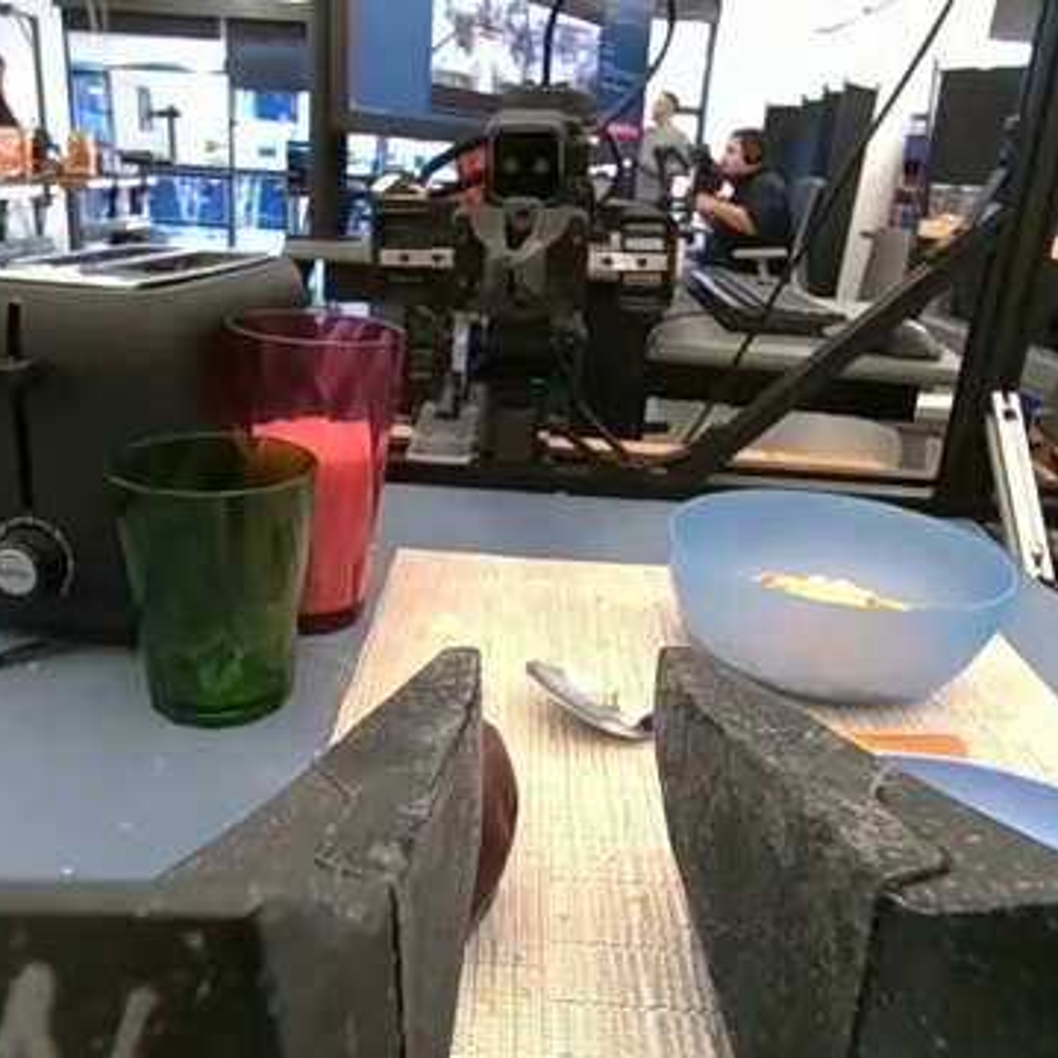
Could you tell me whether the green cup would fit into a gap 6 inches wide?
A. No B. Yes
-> B.
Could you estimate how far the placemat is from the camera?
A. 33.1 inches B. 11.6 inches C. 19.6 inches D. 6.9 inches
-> B.
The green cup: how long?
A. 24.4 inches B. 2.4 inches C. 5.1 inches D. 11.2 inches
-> C.
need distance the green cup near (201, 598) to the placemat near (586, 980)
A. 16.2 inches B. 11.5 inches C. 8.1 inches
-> C.
